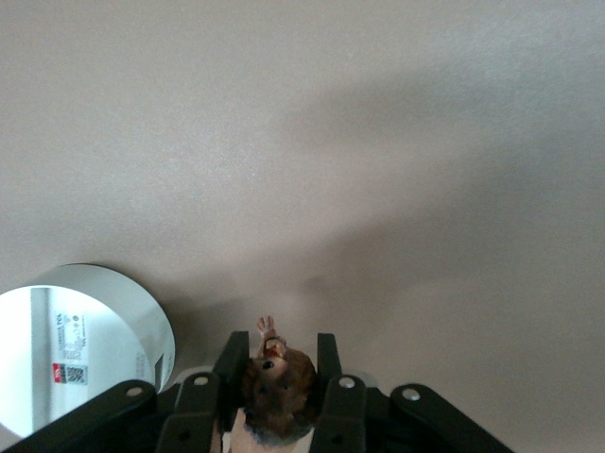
From the camera's point of view, is the lion statue at pixel 278,387 more than 60 millimetres away? (yes/no) Yes.
Determine whether the spot at pixel 199,377 or the spot at pixel 275,88 is closer to the camera. The spot at pixel 199,377.
Distance of the spot at pixel 288,171 from the lens? 226 millimetres.
Could you estimate how far the spot at pixel 449,343 is from the camera? 249 millimetres.
I want to know how far the spot at pixel 509,221 is from the camera. 228 millimetres.
